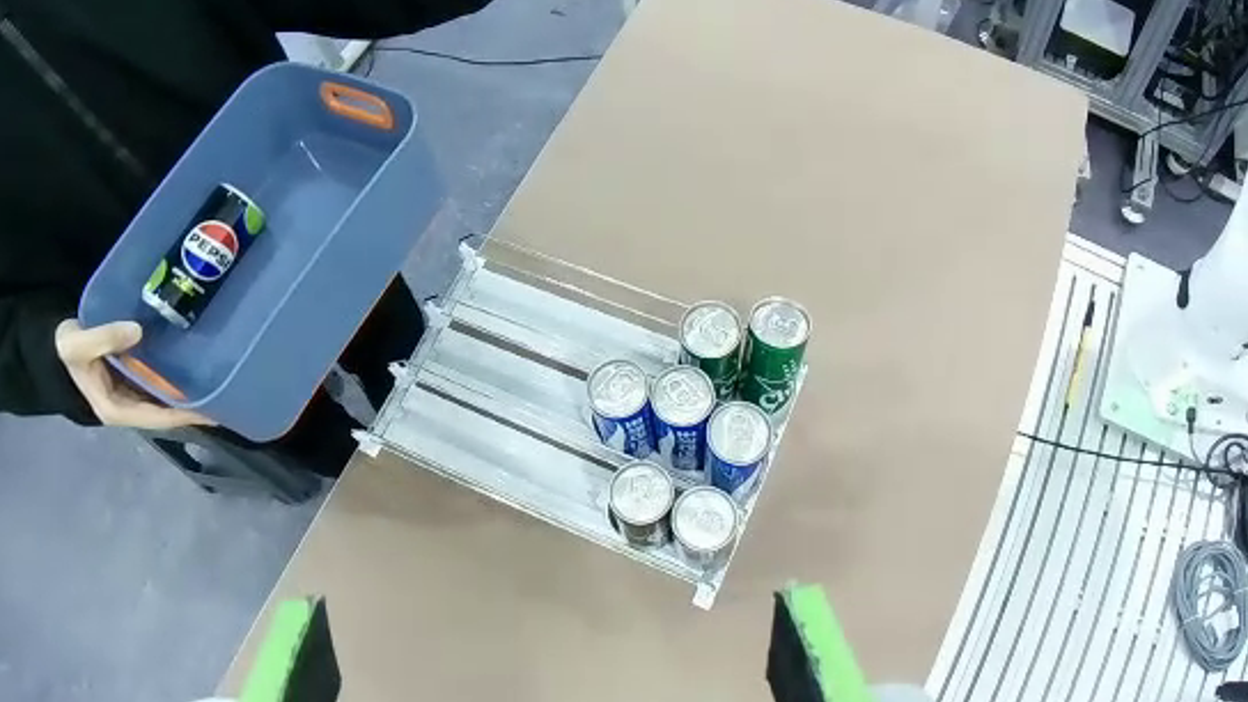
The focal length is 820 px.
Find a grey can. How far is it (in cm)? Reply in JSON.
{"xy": [638, 503], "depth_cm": 63.6}
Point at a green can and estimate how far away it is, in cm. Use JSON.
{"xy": [776, 338], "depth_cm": 64.8}
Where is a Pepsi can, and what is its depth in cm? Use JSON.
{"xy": [186, 281], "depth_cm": 64.8}
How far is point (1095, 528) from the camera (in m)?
0.787
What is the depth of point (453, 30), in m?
2.309
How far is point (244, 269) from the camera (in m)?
0.700
